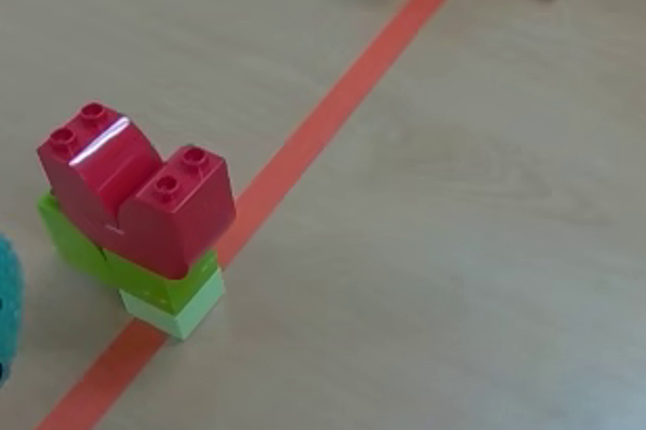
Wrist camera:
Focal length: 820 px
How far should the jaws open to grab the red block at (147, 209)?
0.043 m.
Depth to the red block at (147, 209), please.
0.291 m.
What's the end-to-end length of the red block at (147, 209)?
0.074 m.
